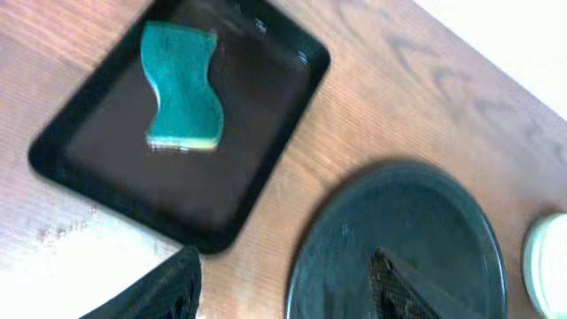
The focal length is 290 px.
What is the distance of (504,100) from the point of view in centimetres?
51.6

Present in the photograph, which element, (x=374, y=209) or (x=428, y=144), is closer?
(x=374, y=209)

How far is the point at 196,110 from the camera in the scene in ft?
0.933

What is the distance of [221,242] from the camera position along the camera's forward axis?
0.976 ft

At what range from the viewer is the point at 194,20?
12.65 inches

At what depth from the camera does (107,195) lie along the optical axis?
271mm

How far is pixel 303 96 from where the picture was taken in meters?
0.353

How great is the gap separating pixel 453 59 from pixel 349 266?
1.246 ft

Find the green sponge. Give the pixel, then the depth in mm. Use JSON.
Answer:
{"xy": [182, 86], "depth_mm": 282}

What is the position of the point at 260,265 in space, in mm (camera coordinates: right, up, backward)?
(-29, -117, -320)

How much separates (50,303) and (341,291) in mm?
294

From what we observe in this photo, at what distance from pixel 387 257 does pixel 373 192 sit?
0.311 metres

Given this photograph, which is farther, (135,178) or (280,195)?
(280,195)

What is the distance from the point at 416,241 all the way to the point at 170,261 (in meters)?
0.397

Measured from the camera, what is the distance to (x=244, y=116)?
330 millimetres

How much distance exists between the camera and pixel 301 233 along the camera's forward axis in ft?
1.126

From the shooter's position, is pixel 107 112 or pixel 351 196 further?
pixel 351 196

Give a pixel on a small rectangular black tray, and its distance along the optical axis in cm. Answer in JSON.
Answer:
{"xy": [265, 115], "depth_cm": 34.0}

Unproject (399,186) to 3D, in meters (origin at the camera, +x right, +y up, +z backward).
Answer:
(0.157, -0.037, -0.398)
